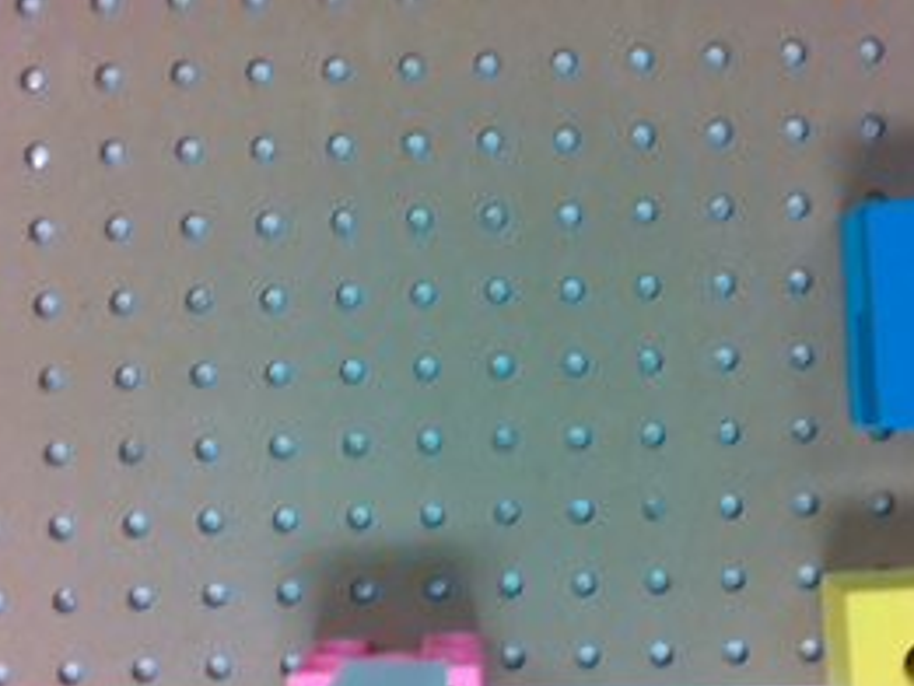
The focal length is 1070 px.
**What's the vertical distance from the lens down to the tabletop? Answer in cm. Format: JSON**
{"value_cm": 36.2}

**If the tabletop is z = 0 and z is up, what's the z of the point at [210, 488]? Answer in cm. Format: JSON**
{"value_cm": 0.0}

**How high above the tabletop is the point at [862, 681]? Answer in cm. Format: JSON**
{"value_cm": 2.9}

